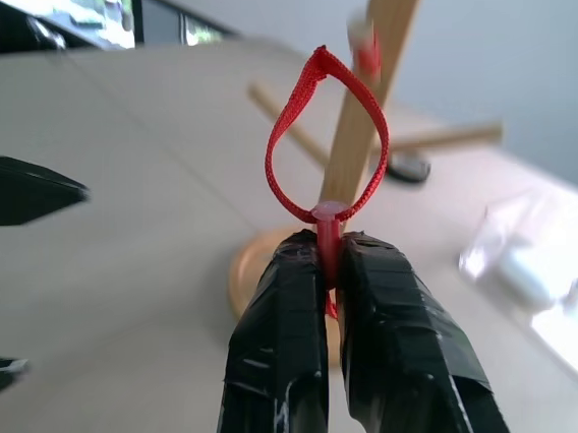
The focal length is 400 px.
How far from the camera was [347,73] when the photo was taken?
0.311ft

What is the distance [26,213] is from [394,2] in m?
0.183

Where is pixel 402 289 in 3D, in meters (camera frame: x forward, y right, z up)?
(0.069, 0.019, -0.012)

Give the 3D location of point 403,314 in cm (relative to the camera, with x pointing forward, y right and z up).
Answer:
(6.4, 1.8, -1.6)

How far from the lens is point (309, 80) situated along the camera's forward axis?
96mm

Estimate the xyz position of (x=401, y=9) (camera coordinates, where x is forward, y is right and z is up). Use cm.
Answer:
(17.8, 5.0, 9.3)

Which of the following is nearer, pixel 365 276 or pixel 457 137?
pixel 365 276

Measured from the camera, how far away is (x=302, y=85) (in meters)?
0.096

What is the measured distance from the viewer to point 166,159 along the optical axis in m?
0.419

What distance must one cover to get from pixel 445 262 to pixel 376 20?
25.3 cm

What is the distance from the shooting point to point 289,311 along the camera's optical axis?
0.063 m

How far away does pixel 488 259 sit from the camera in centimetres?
38.3

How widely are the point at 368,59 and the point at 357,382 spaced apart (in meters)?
0.149

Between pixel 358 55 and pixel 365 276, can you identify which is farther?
pixel 358 55

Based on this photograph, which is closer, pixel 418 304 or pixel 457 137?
pixel 418 304

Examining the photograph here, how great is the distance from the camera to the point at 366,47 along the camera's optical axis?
17.4 centimetres

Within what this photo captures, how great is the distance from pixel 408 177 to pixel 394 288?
42.1 cm

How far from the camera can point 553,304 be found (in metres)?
0.343

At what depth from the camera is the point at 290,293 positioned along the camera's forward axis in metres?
0.067

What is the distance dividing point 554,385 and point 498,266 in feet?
0.389
